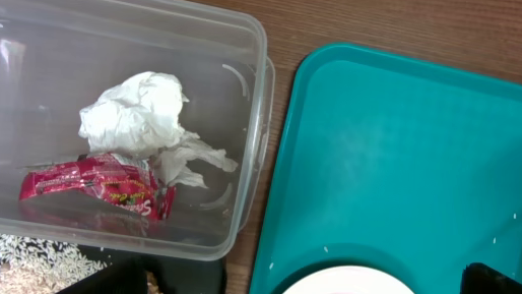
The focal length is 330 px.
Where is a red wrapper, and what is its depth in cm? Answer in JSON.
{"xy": [111, 177], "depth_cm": 28.6}
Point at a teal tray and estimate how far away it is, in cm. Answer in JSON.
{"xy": [423, 148], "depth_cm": 35.7}
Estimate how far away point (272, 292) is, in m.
0.351
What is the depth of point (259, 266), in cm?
34.5
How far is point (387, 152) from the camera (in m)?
0.354
